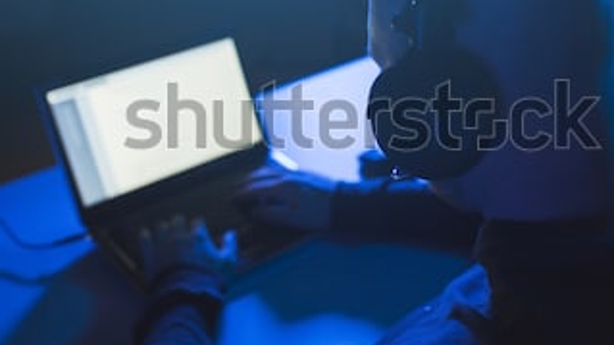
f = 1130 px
What distance is there between the laptop near (162, 149) and the laptop keyboard near (214, 220) (cm)? Just the number.
=> 14
Give your best guess for how wide the laptop near (162, 149) is. [cm] Just the number.
=> 33
Let me know the depth of the laptop near (162, 149). [cm] Just the number.
=> 158
